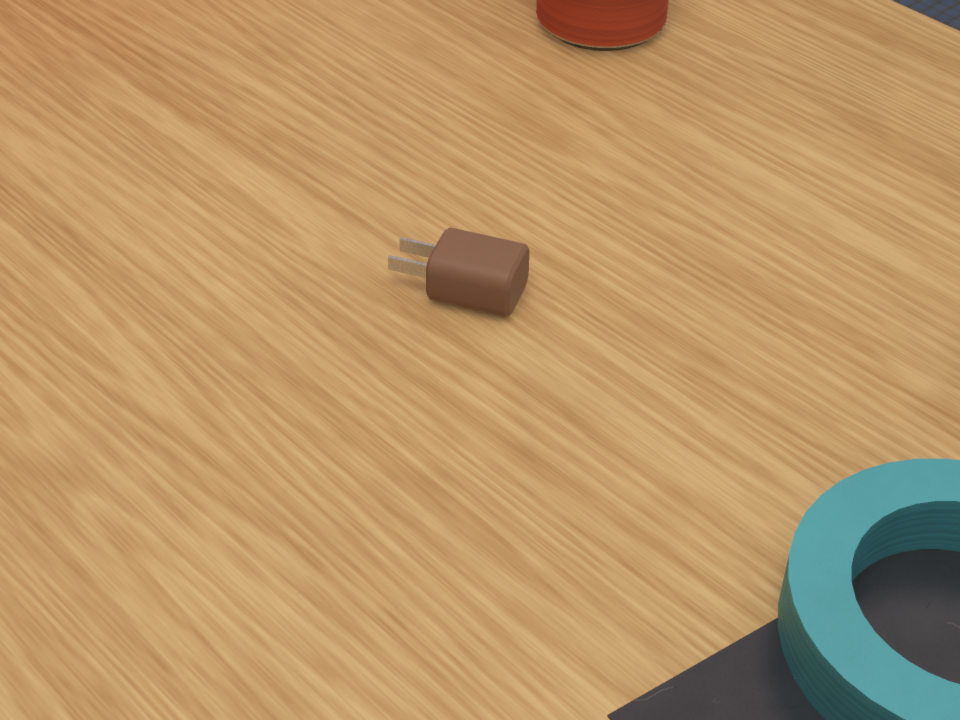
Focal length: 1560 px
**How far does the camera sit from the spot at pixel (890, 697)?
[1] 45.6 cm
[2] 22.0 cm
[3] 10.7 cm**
1

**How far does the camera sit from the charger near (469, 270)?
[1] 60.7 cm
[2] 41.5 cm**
1

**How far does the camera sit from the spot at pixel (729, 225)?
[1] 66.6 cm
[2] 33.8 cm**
1

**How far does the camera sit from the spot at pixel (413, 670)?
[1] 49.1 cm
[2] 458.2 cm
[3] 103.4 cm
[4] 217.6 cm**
1

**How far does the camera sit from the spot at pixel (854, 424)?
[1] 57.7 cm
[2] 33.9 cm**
1

